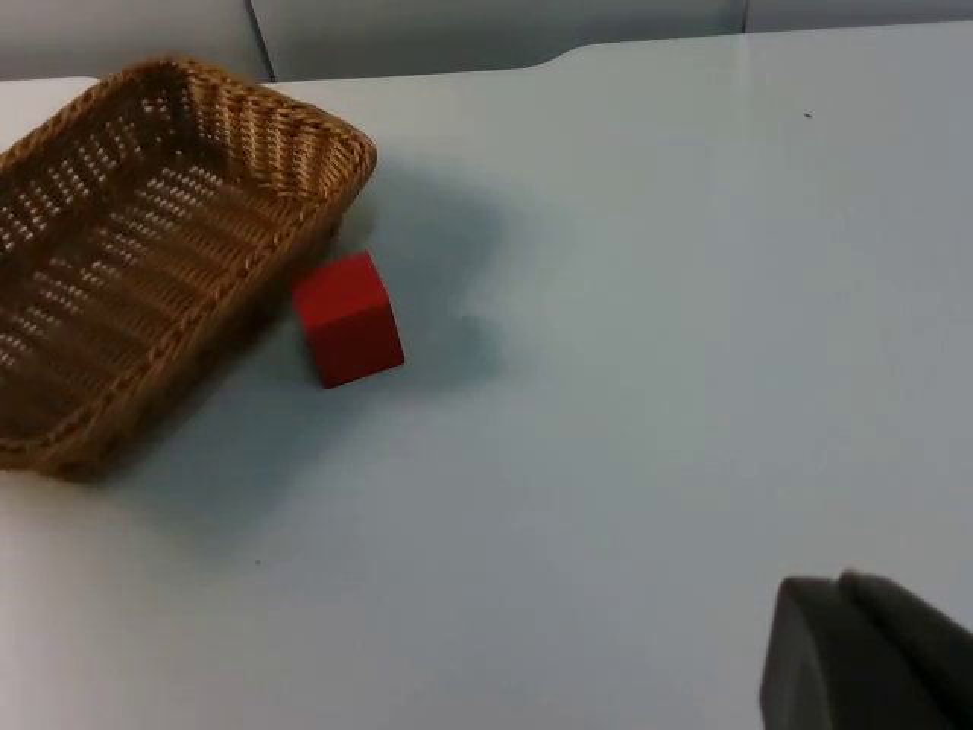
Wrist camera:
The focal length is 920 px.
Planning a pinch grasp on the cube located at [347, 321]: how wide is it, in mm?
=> 47mm
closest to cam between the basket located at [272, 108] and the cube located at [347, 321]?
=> The cube
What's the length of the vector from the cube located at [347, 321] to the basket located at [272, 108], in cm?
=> 18.5cm
